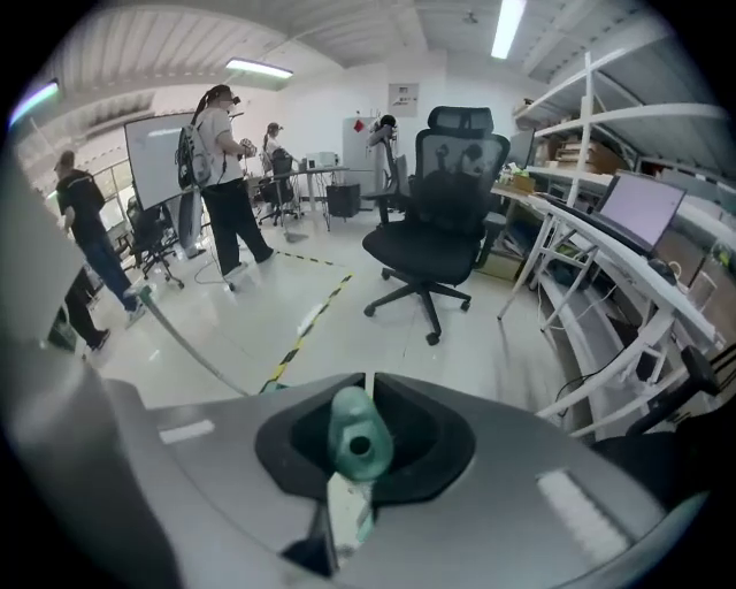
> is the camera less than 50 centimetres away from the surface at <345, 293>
No
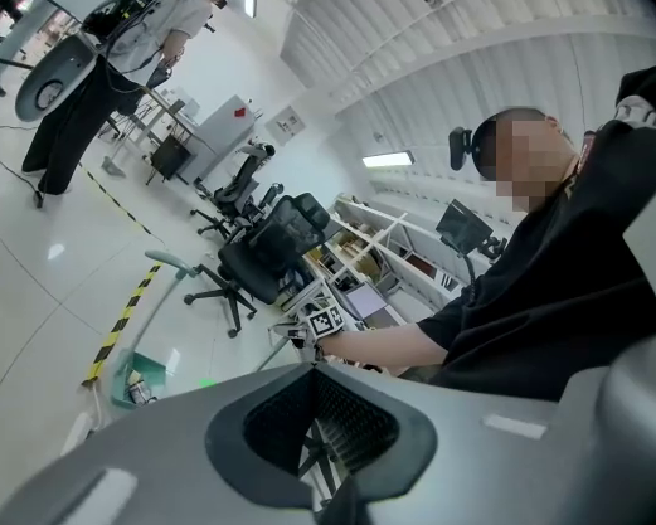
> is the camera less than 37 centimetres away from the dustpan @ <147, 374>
No
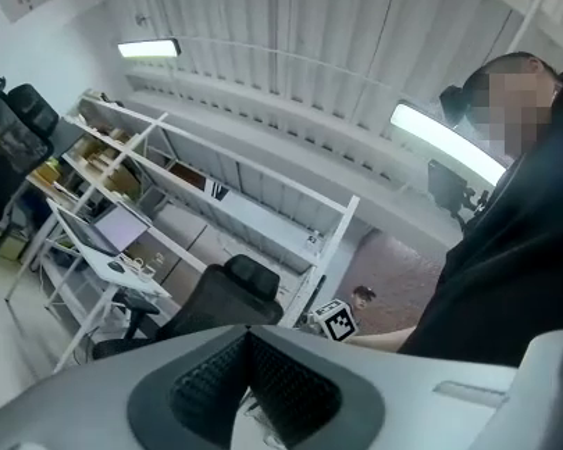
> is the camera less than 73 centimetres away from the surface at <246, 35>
No
